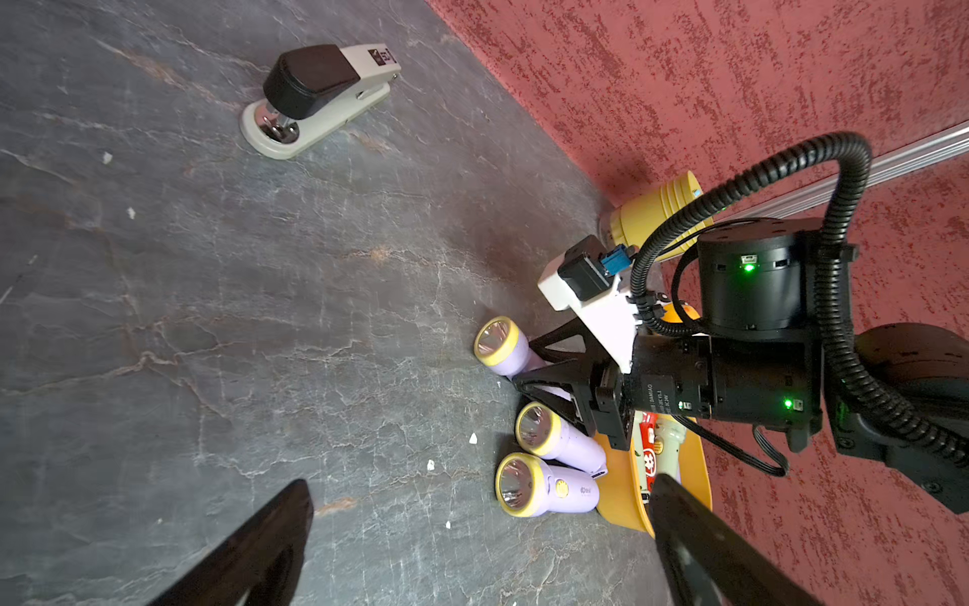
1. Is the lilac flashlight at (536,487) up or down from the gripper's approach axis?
down
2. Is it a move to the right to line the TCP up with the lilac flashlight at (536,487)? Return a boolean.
true
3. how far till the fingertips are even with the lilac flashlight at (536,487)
approximately 11.8 cm
